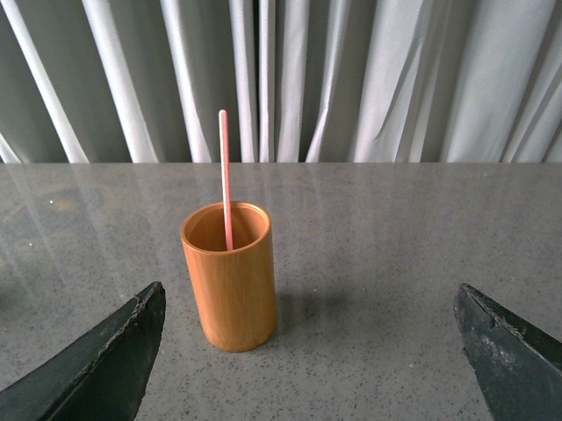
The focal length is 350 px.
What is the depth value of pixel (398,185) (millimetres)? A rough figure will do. 625 mm
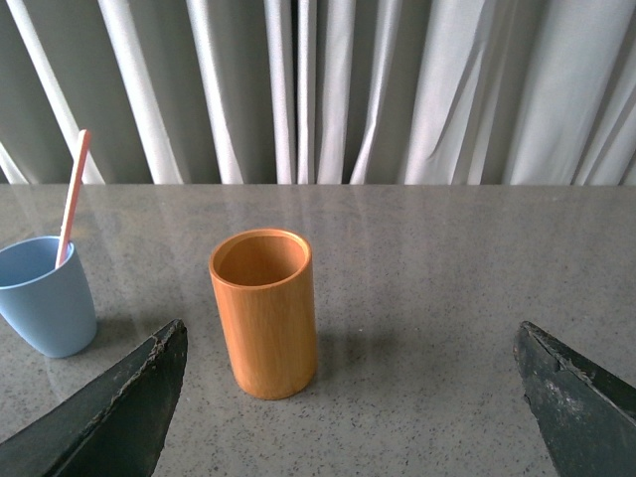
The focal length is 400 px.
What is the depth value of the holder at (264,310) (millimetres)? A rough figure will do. 289 mm
